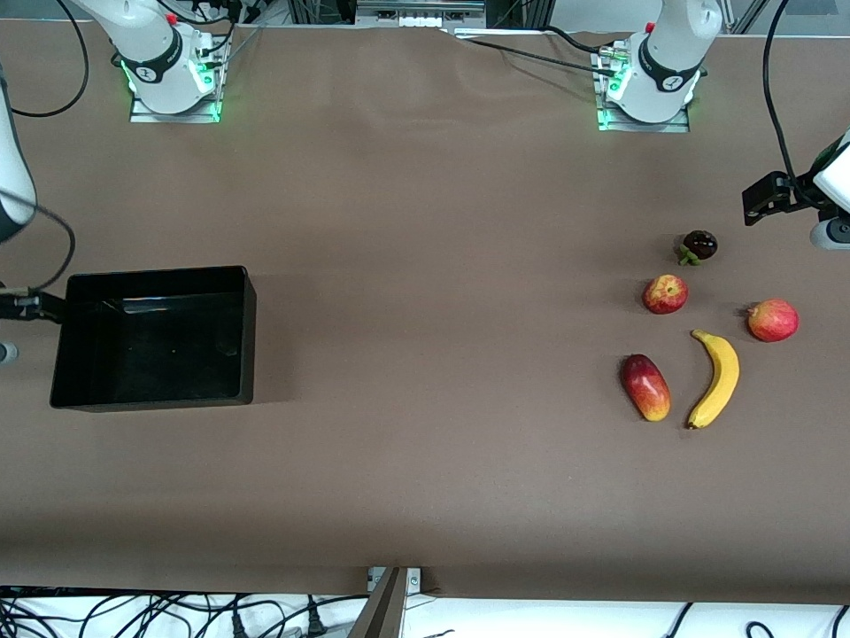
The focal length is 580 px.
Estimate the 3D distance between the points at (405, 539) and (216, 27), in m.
1.19
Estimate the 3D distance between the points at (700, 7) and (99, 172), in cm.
119.7
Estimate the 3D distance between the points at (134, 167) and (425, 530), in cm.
94.3
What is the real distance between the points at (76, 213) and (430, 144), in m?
0.75
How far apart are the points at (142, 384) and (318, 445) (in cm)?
34.8
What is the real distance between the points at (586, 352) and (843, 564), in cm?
54.2
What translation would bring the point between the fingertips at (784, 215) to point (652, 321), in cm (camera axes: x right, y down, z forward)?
0.3, 13.3, 39.2
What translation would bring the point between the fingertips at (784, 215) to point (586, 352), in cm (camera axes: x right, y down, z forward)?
-13.2, 19.1, 37.0
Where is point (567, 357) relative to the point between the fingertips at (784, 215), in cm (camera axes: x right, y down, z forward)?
-16.8, 20.1, 36.7
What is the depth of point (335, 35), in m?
1.32
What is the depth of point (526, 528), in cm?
99.4
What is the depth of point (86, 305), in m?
1.09
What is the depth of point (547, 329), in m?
1.11
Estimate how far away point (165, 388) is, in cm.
106.4
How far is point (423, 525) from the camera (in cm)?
99.0
